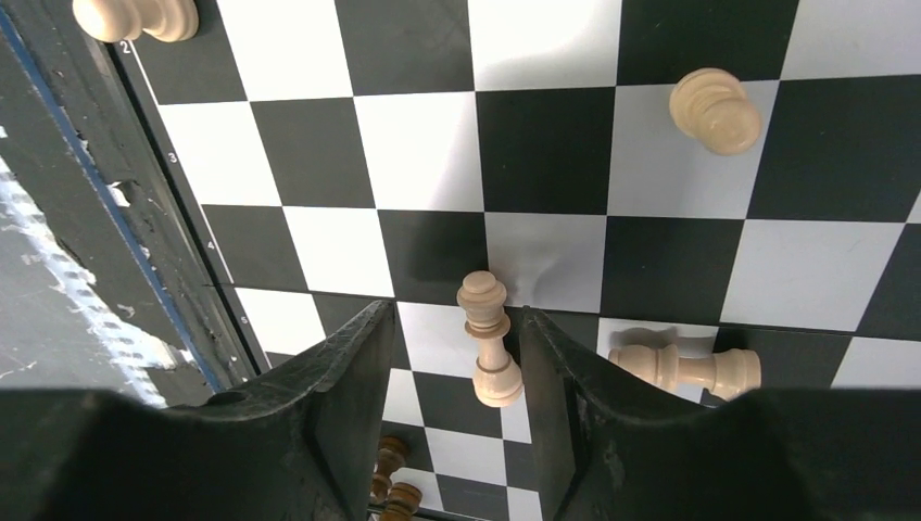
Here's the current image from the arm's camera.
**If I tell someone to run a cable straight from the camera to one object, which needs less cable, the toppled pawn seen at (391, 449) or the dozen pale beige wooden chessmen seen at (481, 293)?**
the dozen pale beige wooden chessmen

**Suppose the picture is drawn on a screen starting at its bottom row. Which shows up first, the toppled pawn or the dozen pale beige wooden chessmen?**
the toppled pawn

